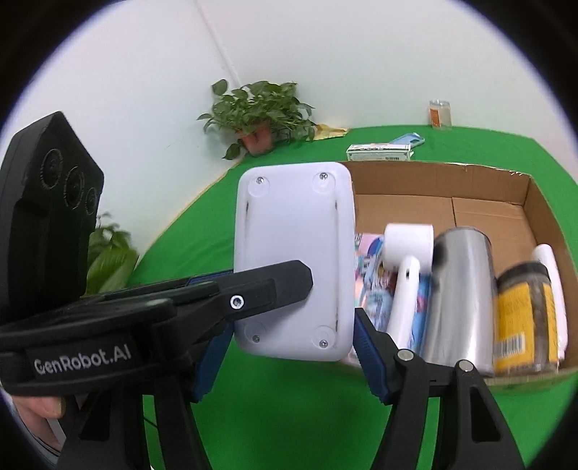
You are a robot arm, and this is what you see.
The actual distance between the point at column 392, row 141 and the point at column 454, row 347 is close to 67.7 cm.
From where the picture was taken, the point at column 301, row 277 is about 10.1 cm away.
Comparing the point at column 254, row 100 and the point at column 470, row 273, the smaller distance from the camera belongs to the point at column 470, row 273.
